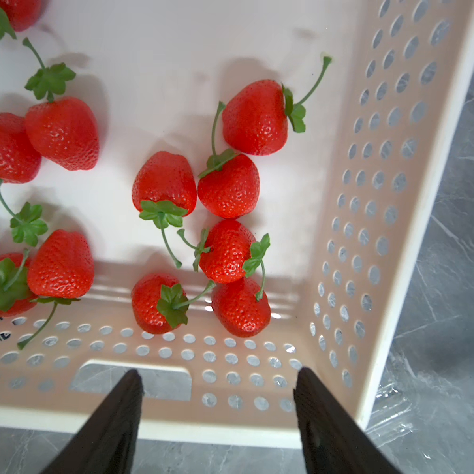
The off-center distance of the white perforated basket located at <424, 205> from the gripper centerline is 4 in right.
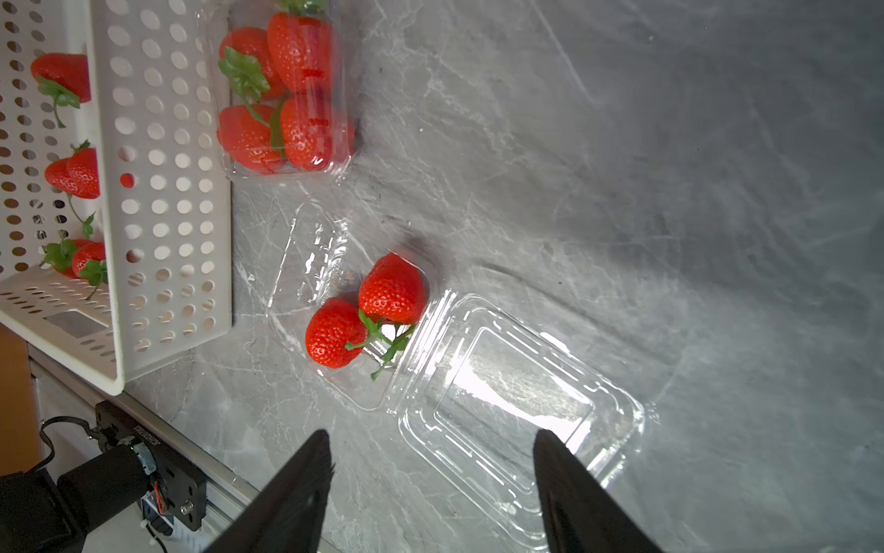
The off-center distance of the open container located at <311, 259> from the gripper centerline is 4 in left.
